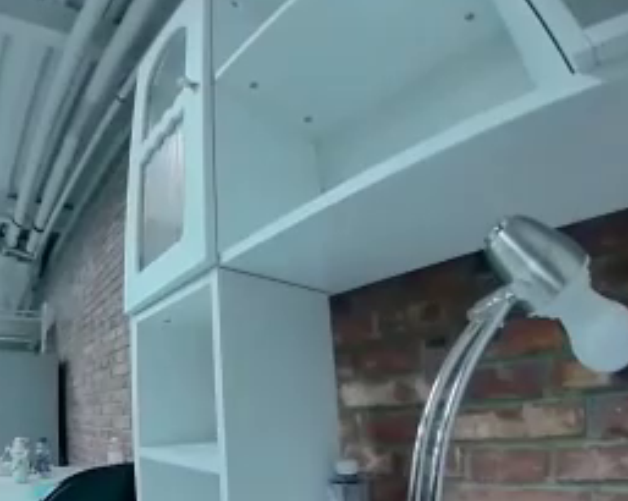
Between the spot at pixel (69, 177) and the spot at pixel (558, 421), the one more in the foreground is the spot at pixel (558, 421).
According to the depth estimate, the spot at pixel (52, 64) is 174 cm from the camera.
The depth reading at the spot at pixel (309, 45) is 55 cm.
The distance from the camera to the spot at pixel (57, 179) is 199 cm.
